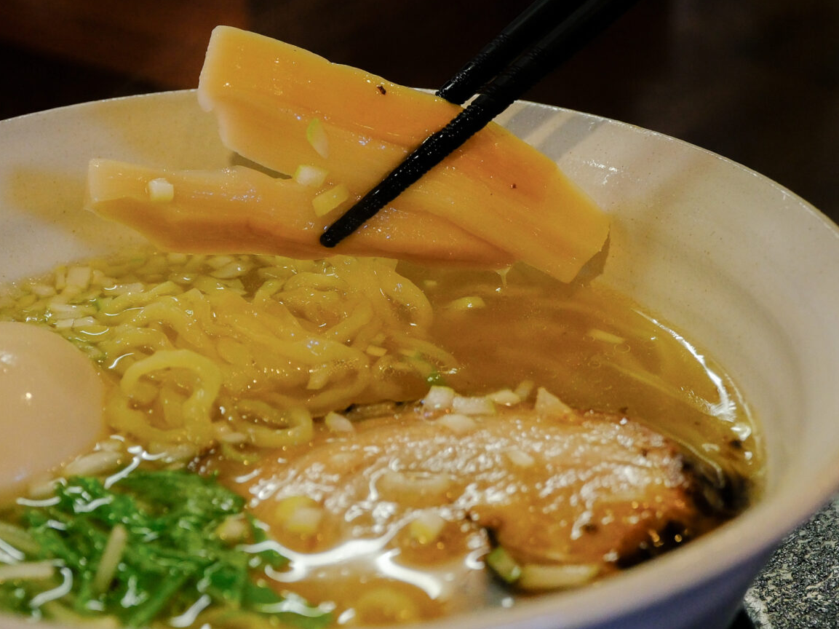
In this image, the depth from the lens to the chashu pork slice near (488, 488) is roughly 34.5 centimetres.
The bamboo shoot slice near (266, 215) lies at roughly 38.1 centimetres from the camera.
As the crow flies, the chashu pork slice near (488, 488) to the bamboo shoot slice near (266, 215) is 7.0 centimetres.
